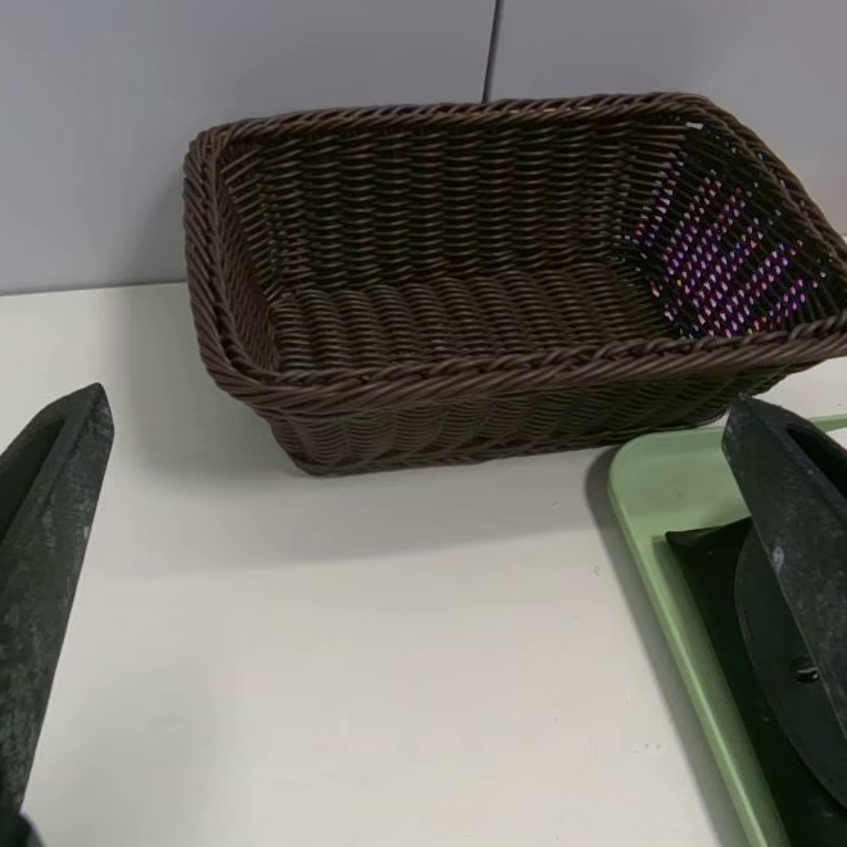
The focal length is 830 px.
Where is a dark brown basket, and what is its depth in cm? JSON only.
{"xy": [503, 277], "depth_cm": 50.0}
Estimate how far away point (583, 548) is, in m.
0.389
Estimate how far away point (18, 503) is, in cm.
9.2
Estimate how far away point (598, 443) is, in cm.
42.4
